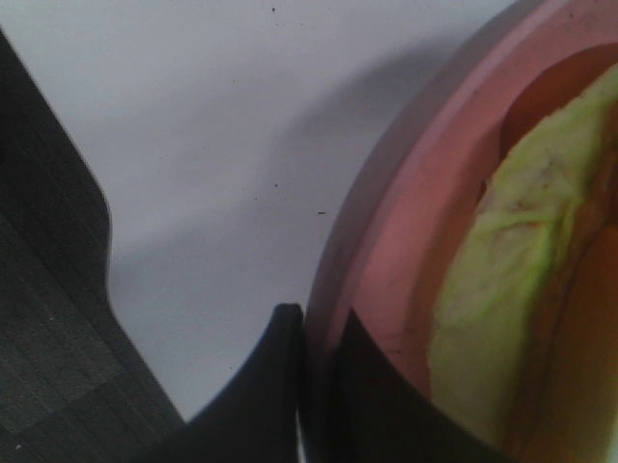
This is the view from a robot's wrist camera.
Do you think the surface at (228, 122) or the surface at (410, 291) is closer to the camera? The surface at (410, 291) is closer.
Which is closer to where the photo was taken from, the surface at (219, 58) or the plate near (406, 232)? The plate near (406, 232), I think.
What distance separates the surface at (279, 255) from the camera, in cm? The surface at (279, 255) sits about 25.4cm away.
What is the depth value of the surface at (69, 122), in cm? 19.6cm or so.
